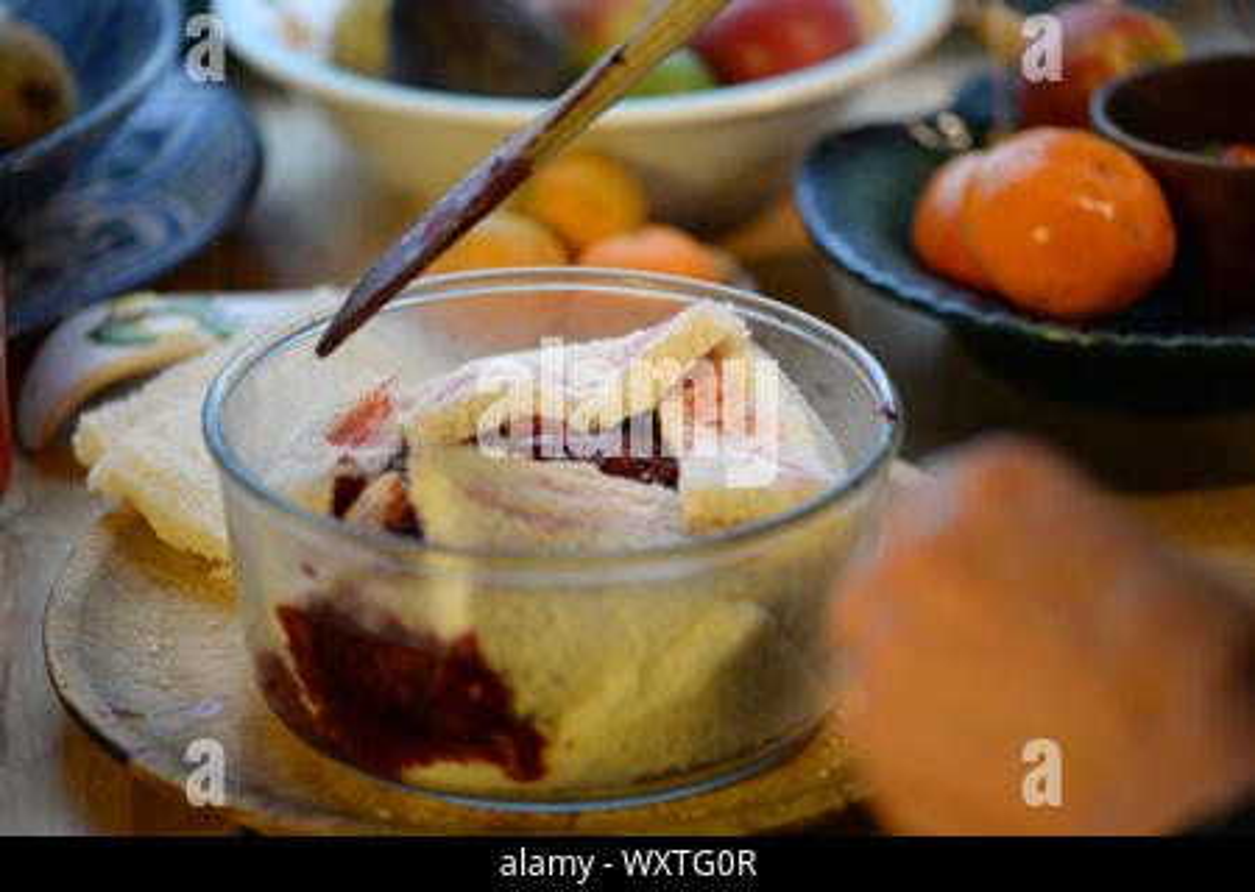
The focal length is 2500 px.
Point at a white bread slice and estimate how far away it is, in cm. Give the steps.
Position in the image: (573, 383)
Endpoints: (402, 422), (746, 333)
Apparent span = √((746 - 402)² + (422 - 333)²) = 355 px
Real span ≈ 9.2 cm
Distance = focal length × real span / apparent span = 2500 × 9.2 / 355 = 64.8 cm
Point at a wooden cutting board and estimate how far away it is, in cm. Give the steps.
Position in the image: (204, 684)
Endpoints: (46, 642), (840, 818)
Apparent span = √((840 - 46)² + (818 - 642)²) = 813 px
Real span ≈ 20.7 cm
Distance = focal length × real span / apparent span = 2500 × 20.7 / 813 = 63.7 cm
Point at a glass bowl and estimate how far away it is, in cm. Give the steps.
Position in the image: (539, 620)
Endpoints: (232, 553), (829, 592)
Apparent span = √((829 - 232)² + (592 - 553)²) = 598 px
Real span ≈ 14.1 cm
Distance = focal length × real span / apparent span = 2500 × 14.1 / 598 = 58.9 cm
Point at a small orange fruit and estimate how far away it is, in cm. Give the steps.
Position in the image: (1069, 224)
Endpoints: (971, 179), (1167, 268)
Apparent span = √((1167 - 971)² + (268 - 179)²) = 215 px
Real span ≈ 6.7 cm
Distance = focal length × real span / apparent span = 2500 × 6.7 / 215 = 77.9 cm
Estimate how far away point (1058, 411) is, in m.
0.834
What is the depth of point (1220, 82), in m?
0.860
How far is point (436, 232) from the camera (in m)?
0.627
